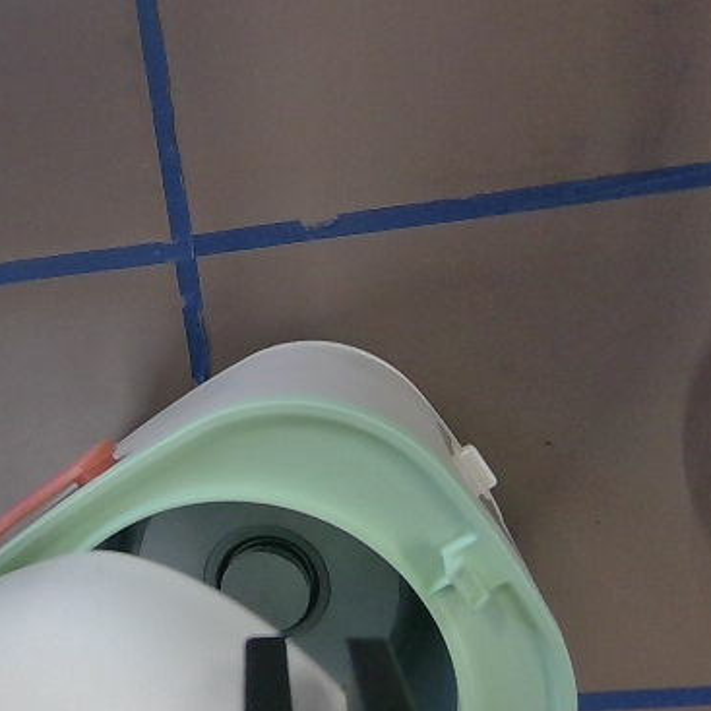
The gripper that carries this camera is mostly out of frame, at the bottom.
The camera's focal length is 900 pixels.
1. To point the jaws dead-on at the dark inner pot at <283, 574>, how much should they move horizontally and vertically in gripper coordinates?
Right 0.2 cm / down 5.1 cm.
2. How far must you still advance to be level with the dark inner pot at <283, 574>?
22.4 cm.
